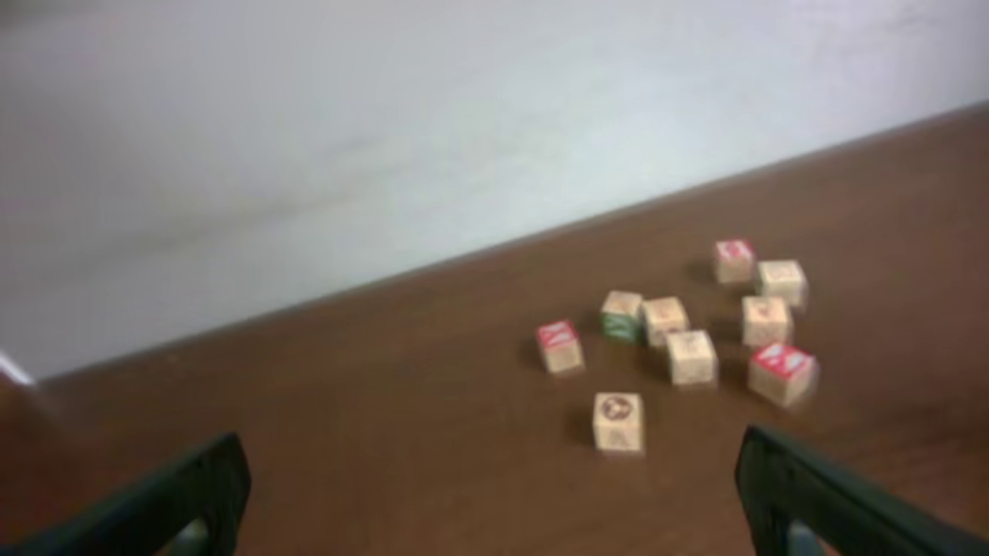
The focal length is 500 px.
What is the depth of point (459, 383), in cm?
46.1
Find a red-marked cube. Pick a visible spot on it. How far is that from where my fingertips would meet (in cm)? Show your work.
Where the fingertips would meet: at (491, 456), depth ≈ 9.5 cm
Red-marked cube: at (558, 334), depth ≈ 43.8 cm
Ahead = object depth − fingertip depth = 43.8 − 9.5 = 34.3 cm
Right of the fingertips ≈ 5.5 cm
Down from the fingertips ≈ 1.4 cm
Total distance = √(ahead² + right² + down²) = √(34.3² + 5.5² + 1.4²) = 34.8 cm
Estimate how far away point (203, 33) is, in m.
0.473
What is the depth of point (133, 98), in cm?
49.1
